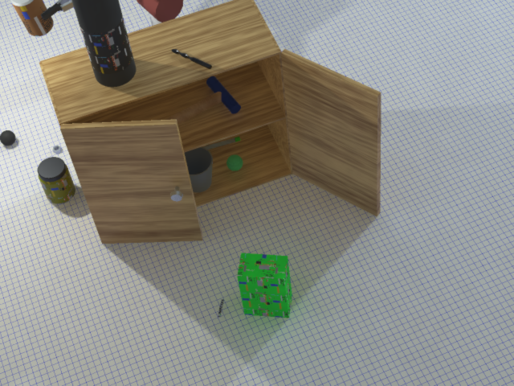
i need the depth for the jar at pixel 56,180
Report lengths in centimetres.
About 248 centimeters.

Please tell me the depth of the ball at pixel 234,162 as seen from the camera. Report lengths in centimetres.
253 centimeters from the camera.

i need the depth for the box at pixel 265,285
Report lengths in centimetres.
Close to 220 centimeters.

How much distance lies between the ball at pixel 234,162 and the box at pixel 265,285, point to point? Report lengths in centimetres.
That's roughly 42 centimeters.

